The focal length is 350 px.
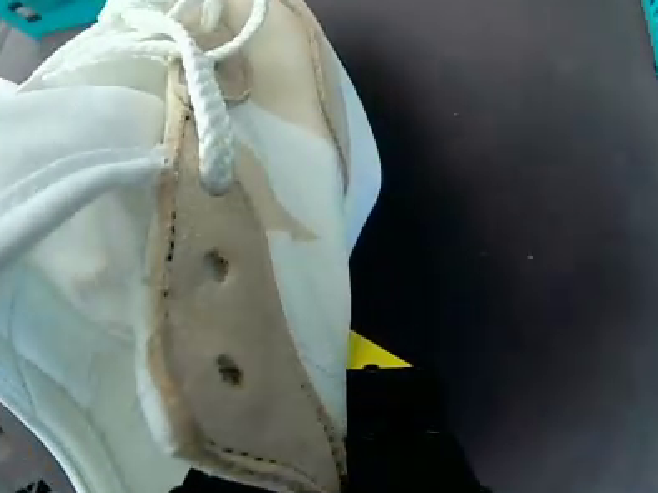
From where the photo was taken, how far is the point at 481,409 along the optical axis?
17.6cm

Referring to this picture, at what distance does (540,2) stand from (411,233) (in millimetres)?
191

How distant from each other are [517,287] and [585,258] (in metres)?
0.047

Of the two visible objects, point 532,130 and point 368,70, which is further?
point 368,70

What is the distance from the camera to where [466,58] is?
181mm

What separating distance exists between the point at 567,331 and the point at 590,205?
0.074 metres

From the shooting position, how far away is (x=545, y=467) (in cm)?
16.1

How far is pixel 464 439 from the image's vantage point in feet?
0.583

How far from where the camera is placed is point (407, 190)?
0.190 meters

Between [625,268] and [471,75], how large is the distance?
0.153m

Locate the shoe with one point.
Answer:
[110,244]

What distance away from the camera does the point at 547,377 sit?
0.544ft

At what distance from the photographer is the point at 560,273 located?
167 millimetres

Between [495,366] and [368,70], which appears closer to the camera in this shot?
[495,366]

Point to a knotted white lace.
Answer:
[211,77]

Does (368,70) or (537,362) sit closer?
(537,362)

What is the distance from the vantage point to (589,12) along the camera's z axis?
0.155 metres

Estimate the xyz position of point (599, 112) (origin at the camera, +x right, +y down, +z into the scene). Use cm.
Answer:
(17.0, -7.8, 15.8)

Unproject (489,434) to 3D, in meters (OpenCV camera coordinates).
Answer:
(0.094, 0.116, 0.173)
